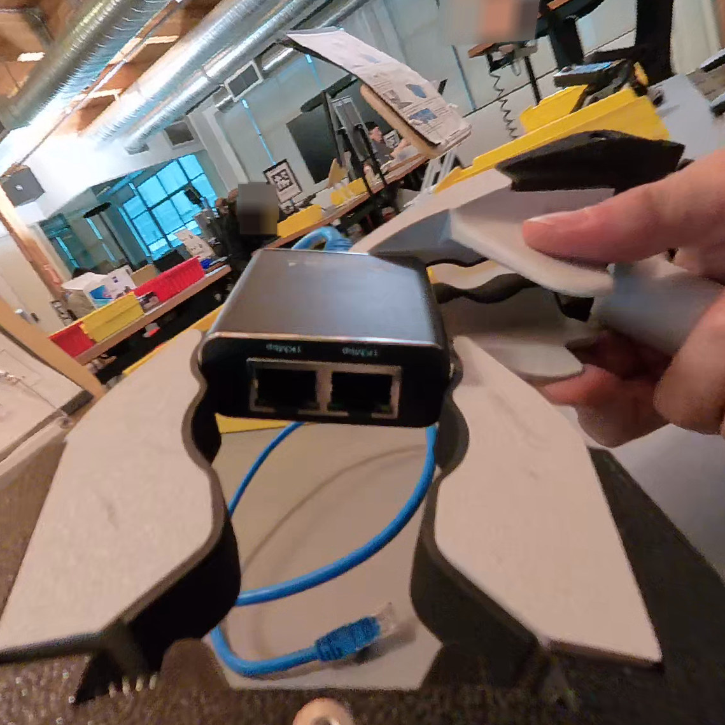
line length the black switch located at x=325, y=333 to pixel x=235, y=436 (cm):
45
depth difference (pixel x=564, y=32 farther than pixel x=177, y=694) (cm):
252
pixel x=69, y=343 to the black switch located at x=325, y=333 depth separation (cm):
173
pixel x=254, y=633 compared to pixel x=279, y=312, nearer:
pixel x=279, y=312
depth reading for pixel x=66, y=528 (cm):
7
